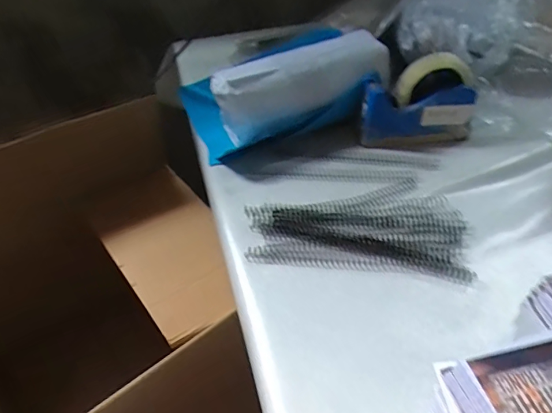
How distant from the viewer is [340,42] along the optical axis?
2.010 ft

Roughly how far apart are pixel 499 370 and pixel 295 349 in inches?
7.36

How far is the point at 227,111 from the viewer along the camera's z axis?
0.61m

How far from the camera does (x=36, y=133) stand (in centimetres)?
60.3

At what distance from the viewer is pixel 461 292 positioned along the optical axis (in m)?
0.46

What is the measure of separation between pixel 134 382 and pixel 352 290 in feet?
0.94

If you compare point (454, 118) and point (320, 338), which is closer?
point (320, 338)

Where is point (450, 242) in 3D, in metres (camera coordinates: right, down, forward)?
(0.203, 0.042, 0.508)

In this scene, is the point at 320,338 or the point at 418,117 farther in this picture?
the point at 418,117

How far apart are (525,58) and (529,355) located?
19.17 inches

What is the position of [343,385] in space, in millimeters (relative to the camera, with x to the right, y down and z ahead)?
(62, 165, 403)

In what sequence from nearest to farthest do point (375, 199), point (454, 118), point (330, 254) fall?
point (330, 254), point (375, 199), point (454, 118)

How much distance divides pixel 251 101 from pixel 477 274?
0.35m

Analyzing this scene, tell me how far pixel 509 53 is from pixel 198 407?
66.0cm

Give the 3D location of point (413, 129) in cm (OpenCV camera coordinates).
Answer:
(19.6, -11.0, 62.3)

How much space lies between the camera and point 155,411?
522 millimetres

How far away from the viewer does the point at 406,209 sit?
0.55m

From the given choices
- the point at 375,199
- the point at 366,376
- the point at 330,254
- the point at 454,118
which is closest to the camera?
the point at 366,376

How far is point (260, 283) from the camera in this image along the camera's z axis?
0.47 meters

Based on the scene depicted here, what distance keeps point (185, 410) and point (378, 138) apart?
0.44m

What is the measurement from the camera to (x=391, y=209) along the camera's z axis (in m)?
0.55

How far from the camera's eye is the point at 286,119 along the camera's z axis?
609 millimetres

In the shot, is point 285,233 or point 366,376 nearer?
point 366,376
